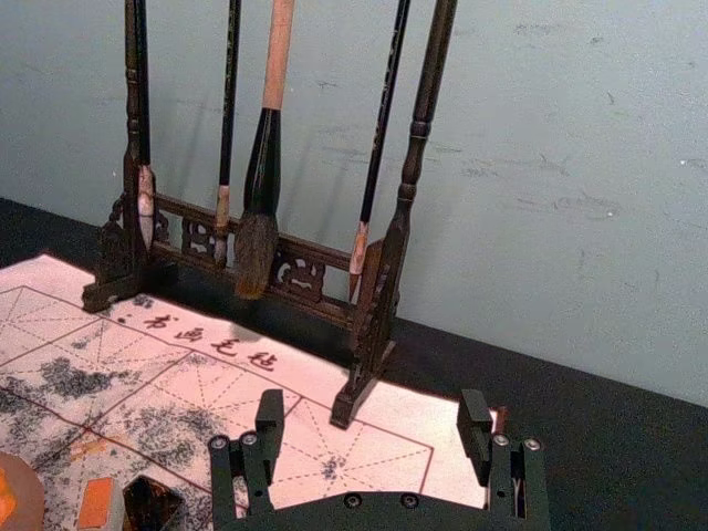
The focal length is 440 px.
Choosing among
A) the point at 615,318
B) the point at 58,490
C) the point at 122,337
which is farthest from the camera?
the point at 615,318

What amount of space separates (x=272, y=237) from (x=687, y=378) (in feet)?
1.264

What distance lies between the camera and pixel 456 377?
0.375m

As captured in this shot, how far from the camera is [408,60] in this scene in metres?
0.387

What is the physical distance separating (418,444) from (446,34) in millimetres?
260

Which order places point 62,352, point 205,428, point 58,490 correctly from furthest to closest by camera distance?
point 62,352 → point 205,428 → point 58,490

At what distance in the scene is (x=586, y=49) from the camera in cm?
34.1

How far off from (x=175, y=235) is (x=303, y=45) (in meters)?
0.247

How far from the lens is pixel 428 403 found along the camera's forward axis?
13.33 inches

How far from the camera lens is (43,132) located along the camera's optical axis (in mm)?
554

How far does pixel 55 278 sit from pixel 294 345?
25.6 cm

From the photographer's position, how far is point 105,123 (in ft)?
1.702

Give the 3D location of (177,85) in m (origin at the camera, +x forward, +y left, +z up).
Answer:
(0.473, 0.190, 0.197)

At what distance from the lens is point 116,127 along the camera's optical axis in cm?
51.6

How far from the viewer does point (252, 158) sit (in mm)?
296

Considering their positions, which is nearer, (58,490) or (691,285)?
(58,490)

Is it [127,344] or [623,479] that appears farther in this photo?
[127,344]

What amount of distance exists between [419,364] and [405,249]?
0.430 feet

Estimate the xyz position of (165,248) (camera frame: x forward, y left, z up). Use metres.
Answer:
(0.393, 0.168, 0.016)

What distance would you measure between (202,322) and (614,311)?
0.373 m

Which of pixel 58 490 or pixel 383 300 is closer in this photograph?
pixel 58 490

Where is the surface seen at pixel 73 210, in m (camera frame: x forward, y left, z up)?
(0.575, 0.370, 0.073)

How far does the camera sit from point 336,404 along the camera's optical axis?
301 mm
